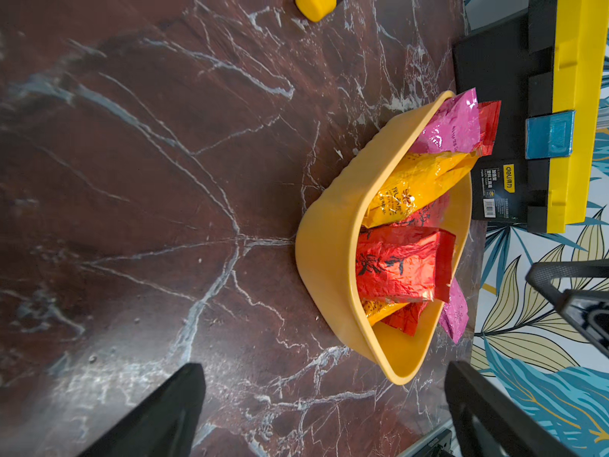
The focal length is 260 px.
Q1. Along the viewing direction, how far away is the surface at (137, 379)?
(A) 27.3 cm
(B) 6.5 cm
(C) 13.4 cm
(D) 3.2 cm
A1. C

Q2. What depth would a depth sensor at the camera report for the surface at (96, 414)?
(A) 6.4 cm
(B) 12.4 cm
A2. B

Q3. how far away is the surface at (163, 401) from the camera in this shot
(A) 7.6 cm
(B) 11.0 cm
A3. A

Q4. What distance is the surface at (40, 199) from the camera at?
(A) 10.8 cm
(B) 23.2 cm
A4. A

